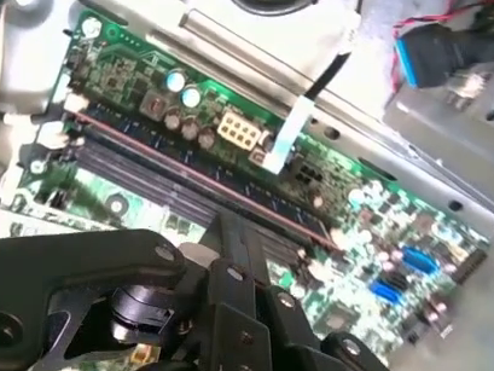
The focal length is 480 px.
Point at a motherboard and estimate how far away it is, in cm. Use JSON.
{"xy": [376, 262], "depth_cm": 26.8}
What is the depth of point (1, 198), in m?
0.233
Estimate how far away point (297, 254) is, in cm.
25.9
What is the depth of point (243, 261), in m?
0.137
